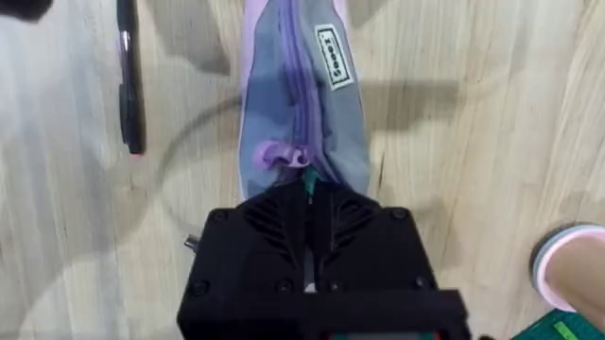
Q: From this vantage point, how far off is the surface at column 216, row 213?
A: Approx. 16.5 centimetres.
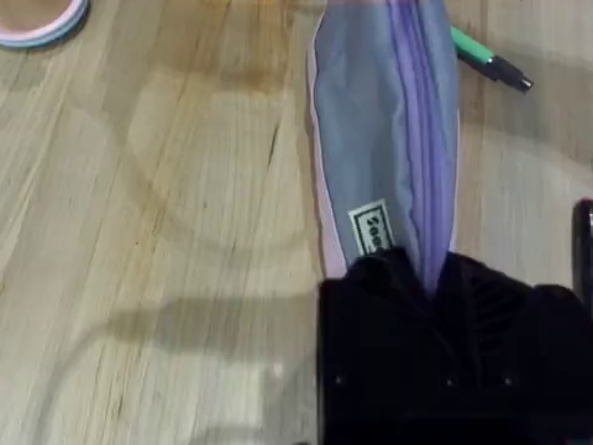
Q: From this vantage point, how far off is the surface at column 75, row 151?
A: Approx. 28.5 centimetres.
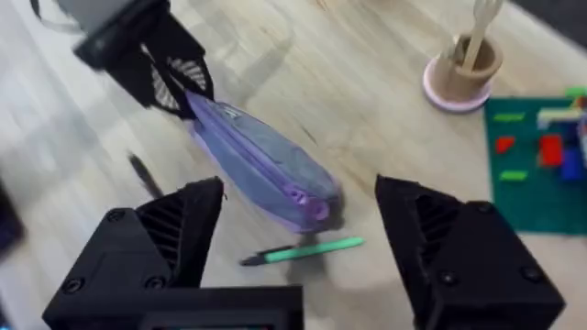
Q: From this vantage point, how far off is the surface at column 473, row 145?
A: Approx. 39.2 centimetres.
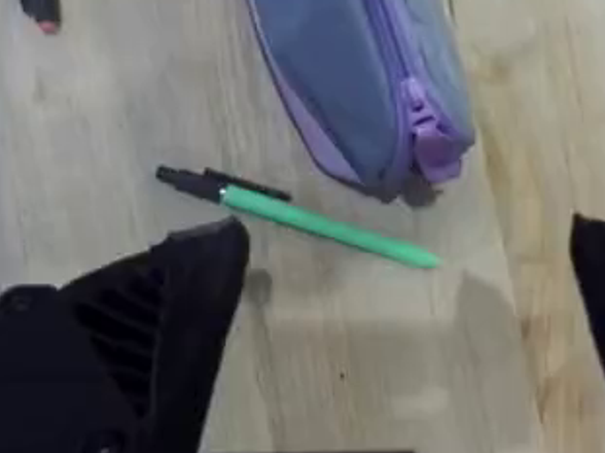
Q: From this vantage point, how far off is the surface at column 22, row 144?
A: Approx. 35.6 centimetres.
